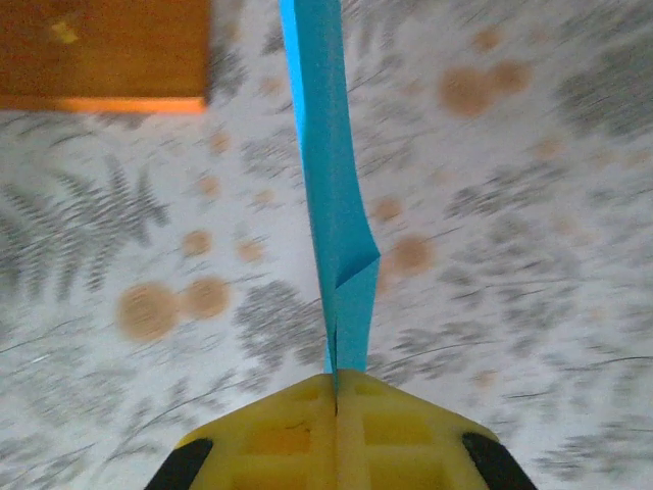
Work out how far point (349, 405) is from the camera's viewpoint.
A) 4.5 centimetres B) 7.4 centimetres C) 2.8 centimetres D) 12.0 centimetres
-> B
For this image, determine the depth of the tabletop at (530, 306).
A) 91.4 centimetres B) 28.4 centimetres C) 164.0 centimetres D) 50.9 centimetres
-> B
What's the depth of point (237, 204) in this frame?
A) 69.3 centimetres B) 44.8 centimetres C) 28.9 centimetres
-> C
Would you say point (385, 393) sits under 3.2 centimetres away from the camera?
A) No B) Yes
-> A
